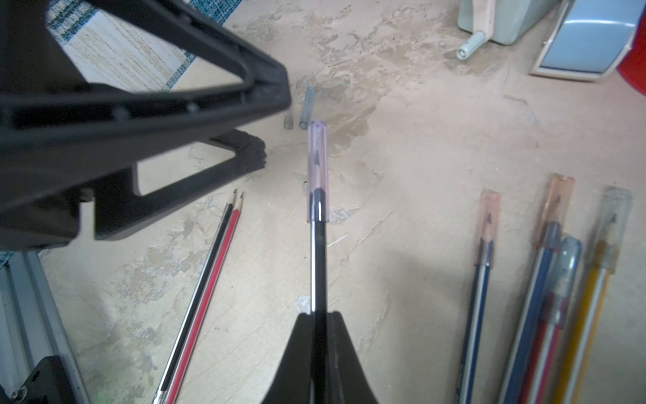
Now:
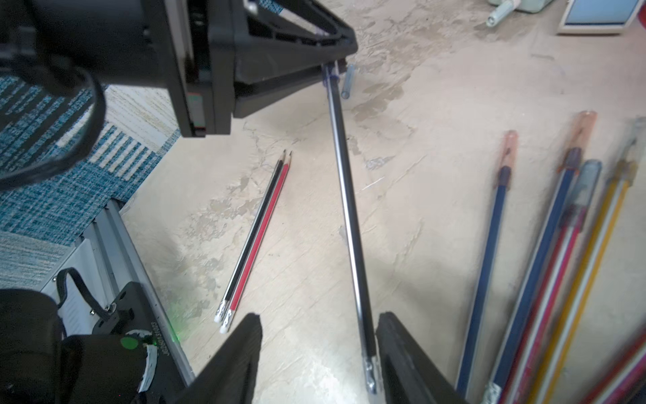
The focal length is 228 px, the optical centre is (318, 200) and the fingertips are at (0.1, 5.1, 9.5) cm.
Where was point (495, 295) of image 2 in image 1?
[473, 400]
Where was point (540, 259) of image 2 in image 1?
[520, 359]
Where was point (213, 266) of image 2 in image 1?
[149, 339]
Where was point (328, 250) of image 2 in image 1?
[284, 328]
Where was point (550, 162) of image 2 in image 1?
[526, 232]
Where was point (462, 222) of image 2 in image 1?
[433, 302]
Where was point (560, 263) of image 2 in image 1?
[542, 369]
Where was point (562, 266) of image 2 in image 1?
[544, 373]
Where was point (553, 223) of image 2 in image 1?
[533, 314]
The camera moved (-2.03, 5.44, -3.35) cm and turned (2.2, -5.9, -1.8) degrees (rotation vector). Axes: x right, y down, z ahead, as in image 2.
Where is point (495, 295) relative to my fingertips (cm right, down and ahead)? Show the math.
Match in image 1: (473, 400)
Lens distortion: small
Without the rotation = (473, 400) rotated by (-2.2, 5.9, 1.8) degrees = (510, 439)
Parallax in y = 439 - 295 = 144 px
Pixels from centre = 439 - 200 = 239 px
Depth = (focal length * move down - pixels from centre * move ahead) / parallax = (228 * 5.44 - 239 * (-3.35)) / 144 = (1240.32 - (-800.65)) / 144 = 2040.97 / 144 = 14.2 cm
Right of the camera ≈ 11.1 cm
Down from the camera ≈ 5.6 cm
Offset = (right, down, depth) - fingertips = (11.1, 5.6, 14.2) - (0.1, 5.1, 9.5) = (11.0, 0.5, 4.7) cm
Between the fingers? no
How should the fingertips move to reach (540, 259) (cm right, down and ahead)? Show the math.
Match in image 1: (520, 359)
Lens distortion: small
Without the rotation = (520, 359) rotated by (-2.2, 5.9, 1.8) degrees = (568, 398)
Parallax in y = 398 - 259 = 139 px
Pixels from centre = 398 - 200 = 198 px
Depth = (focal length * move down - pixels from centre * move ahead) / parallax = (228 * 5.44 - 198 * (-3.35)) / 139 = (1240.32 - (-663.3)) / 139 = 1903.62 / 139 = 13.7 cm
Right of the camera ≈ 13.4 cm
Down from the camera ≈ 3.3 cm
Offset = (right, down, depth) - fingertips = (13.4, 3.3, 13.7) - (0.1, 5.1, 9.5) = (13.3, -1.8, 4.2) cm
Between the fingers? no
